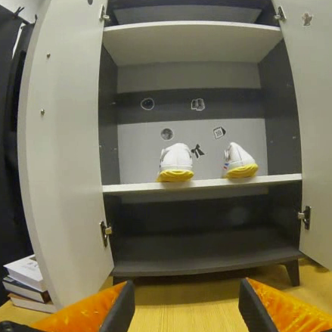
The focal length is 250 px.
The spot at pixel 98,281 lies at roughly 385 mm from the camera.
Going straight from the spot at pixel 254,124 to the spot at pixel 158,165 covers 336 mm.
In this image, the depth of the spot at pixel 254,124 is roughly 717 mm.
